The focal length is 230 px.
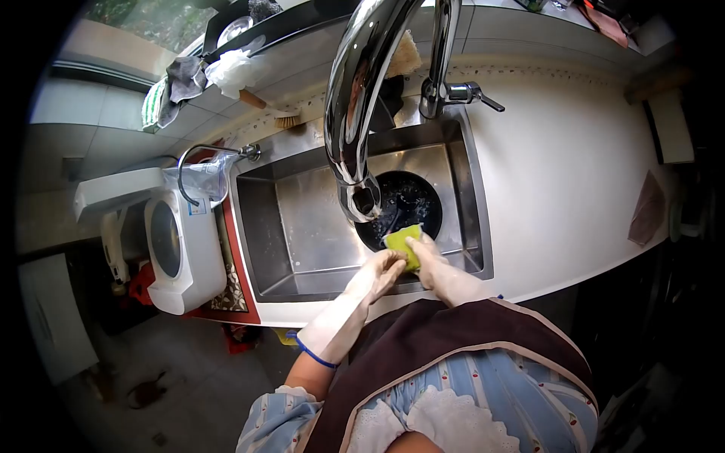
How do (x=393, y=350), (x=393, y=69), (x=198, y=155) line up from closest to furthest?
(x=393, y=350) < (x=393, y=69) < (x=198, y=155)

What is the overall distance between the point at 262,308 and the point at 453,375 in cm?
58.6

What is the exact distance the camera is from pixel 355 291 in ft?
1.365

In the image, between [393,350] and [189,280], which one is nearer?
[393,350]

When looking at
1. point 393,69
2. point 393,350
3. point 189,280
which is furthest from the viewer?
point 189,280

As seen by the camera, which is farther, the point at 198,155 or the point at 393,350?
the point at 198,155

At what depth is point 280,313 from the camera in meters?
0.633

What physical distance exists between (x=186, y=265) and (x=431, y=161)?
763 millimetres

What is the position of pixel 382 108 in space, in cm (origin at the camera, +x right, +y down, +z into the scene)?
(2.4, -25.5, 46.9)

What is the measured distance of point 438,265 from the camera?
42.5 cm

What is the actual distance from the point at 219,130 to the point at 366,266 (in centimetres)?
55.5

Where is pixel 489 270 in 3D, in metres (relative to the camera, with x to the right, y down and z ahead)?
(0.272, 0.106, 0.481)

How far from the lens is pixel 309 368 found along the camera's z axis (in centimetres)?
35.0

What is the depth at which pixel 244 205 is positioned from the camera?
1.951 ft

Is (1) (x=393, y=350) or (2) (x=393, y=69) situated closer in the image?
(1) (x=393, y=350)

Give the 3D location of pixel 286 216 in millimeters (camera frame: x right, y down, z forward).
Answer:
(-300, -31, 785)

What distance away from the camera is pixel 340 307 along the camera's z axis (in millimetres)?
406

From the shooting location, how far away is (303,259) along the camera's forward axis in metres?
0.796

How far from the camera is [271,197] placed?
2.514ft

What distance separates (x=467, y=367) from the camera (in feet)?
0.739

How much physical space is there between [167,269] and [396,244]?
73.7 centimetres

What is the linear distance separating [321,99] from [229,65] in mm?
298

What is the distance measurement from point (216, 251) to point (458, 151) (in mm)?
767
